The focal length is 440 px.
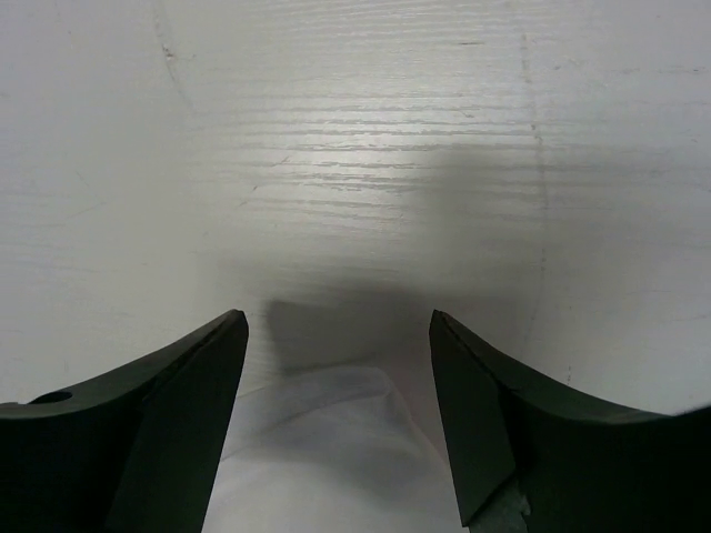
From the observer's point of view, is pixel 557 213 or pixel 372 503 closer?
pixel 557 213

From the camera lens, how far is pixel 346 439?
17.0cm

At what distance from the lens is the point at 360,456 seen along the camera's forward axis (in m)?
0.170

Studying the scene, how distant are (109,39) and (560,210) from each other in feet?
0.553

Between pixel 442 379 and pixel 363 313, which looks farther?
pixel 363 313

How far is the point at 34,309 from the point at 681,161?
248 millimetres

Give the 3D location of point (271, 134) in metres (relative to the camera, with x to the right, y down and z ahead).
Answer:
(-0.029, -0.048, 0.152)

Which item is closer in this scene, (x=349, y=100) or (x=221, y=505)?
(x=349, y=100)

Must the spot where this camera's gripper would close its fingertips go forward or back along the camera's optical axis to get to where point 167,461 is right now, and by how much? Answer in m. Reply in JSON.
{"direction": "back", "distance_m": 0.062}

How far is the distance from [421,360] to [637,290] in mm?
75

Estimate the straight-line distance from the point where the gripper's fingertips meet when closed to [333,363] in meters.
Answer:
0.023

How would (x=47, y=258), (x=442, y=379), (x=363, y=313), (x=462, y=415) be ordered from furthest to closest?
(x=47, y=258) > (x=363, y=313) > (x=442, y=379) > (x=462, y=415)

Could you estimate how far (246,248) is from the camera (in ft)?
0.530

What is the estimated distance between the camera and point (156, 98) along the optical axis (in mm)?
157

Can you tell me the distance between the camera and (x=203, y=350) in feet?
0.353

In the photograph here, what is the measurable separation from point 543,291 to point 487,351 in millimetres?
52

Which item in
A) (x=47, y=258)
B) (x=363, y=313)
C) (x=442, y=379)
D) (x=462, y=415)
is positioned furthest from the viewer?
(x=47, y=258)

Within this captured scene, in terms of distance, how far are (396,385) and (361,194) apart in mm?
71

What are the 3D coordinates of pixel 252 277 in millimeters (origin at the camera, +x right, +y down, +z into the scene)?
(-39, 1, 163)

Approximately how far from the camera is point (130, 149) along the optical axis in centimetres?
16.2

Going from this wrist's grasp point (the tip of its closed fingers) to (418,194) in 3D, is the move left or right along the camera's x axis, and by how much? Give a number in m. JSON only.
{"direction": "right", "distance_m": 0.027}

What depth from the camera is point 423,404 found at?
161 millimetres

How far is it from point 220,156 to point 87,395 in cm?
10.3

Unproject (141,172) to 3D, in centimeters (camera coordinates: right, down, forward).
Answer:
(-8.1, -3.8, 16.3)

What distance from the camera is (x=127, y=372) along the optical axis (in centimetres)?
9.0

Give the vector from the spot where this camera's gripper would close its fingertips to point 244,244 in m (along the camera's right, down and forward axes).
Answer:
(-0.035, -0.027, 0.012)

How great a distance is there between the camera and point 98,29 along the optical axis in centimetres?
15.5
